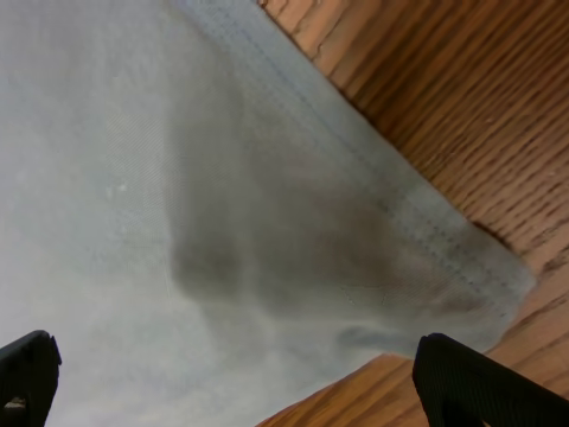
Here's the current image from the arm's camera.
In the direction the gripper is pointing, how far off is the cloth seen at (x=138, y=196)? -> 68 mm
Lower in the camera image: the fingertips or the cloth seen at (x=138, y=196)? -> the fingertips
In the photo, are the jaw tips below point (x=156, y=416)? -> no
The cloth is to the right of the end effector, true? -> no
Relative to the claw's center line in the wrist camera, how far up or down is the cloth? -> 14 mm up
